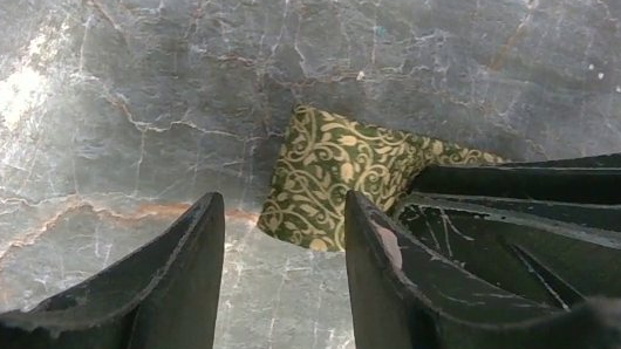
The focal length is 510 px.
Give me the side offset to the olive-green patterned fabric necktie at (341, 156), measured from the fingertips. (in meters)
right 0.019 m
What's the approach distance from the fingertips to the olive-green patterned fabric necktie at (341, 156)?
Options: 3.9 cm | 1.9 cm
1.9 cm
